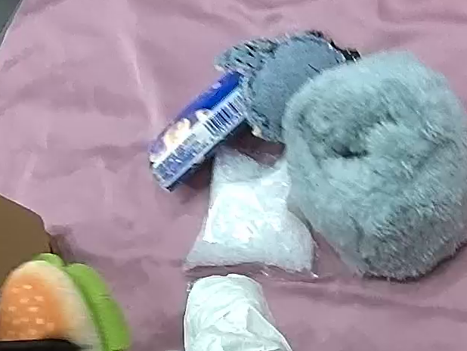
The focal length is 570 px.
Between the fluffy grey plush @ <378, 147> and the blue tissue pack, which is tinier in actual size? Answer: blue tissue pack
Using the wrist camera's axes, express the position of the fluffy grey plush @ <378, 147> relative to the blue tissue pack @ <215, 113> as left/right, up/down and forward/back distances. Use cm. Roughly is fine. Use signs: + is right and up and forward. Answer: [7, -3, -8]
Down or up in the picture: which way must the fluffy grey plush @ <378, 147> go to end up at the smaller grey plush @ <273, 69>? Answer: up
What horizontal direction, left or right, takes the fluffy grey plush @ <378, 147> to the smaller grey plush @ <273, 69> in this picture? Answer: left
